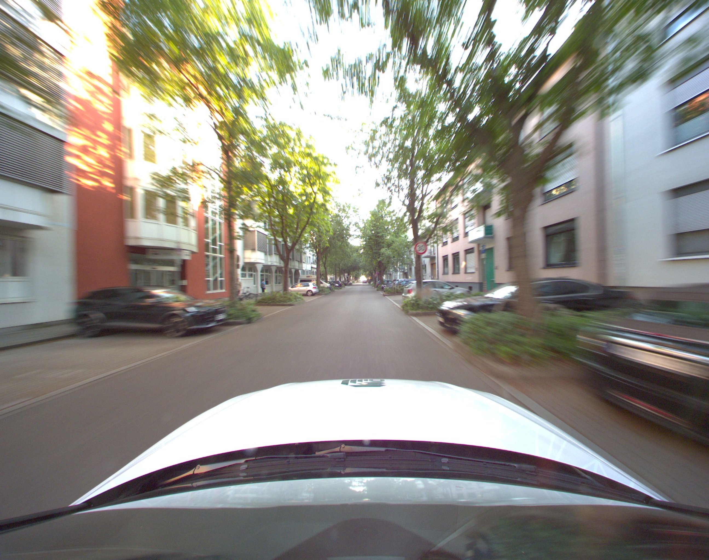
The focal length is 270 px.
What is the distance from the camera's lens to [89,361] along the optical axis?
5.54 m

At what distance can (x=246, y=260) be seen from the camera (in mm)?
24824

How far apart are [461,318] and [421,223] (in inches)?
435

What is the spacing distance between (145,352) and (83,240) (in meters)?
8.40

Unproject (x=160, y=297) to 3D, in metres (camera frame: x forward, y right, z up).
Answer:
(8.26, -6.20, -0.59)

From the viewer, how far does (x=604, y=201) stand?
9.35 m

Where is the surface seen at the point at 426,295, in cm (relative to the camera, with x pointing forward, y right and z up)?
(1323, 335, -85)

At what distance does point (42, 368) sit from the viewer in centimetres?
518

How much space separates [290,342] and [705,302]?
656cm

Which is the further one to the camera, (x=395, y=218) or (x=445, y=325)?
(x=395, y=218)

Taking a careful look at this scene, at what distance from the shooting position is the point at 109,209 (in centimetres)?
1204

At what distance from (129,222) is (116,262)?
6.69 feet

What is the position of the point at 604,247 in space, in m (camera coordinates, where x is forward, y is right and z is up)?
(9.37, 8.67, 1.07)

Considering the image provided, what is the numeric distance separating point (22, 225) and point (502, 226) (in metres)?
20.8

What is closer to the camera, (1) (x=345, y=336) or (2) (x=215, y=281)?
(1) (x=345, y=336)

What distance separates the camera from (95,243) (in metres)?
11.3

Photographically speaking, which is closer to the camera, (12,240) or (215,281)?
(12,240)

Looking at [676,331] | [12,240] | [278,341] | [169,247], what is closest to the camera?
[676,331]

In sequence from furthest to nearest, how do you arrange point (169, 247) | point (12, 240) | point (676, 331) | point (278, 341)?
point (169, 247), point (12, 240), point (278, 341), point (676, 331)

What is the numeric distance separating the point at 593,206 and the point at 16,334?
19.7 metres

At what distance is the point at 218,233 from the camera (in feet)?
69.5

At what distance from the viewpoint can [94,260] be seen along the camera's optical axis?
1131 cm

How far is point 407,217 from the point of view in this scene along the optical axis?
13.0m
